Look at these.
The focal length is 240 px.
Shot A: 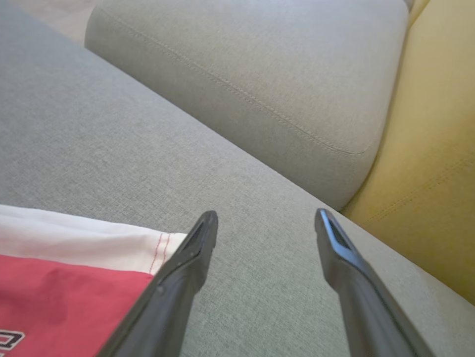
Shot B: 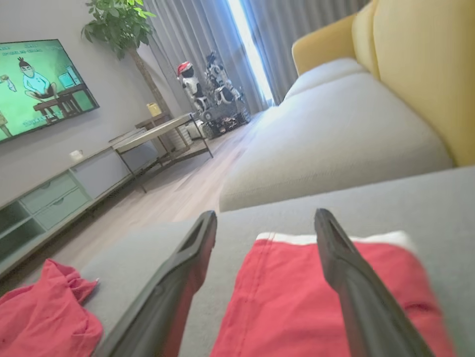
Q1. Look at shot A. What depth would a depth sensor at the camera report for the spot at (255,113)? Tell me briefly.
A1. Around 38.6 centimeters.

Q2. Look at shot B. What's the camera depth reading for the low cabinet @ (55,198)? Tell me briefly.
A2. 202.1 centimeters.

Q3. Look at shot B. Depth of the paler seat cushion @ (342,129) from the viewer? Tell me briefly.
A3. Close to 62.6 centimeters.

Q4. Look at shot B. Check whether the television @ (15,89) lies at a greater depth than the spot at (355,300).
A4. yes

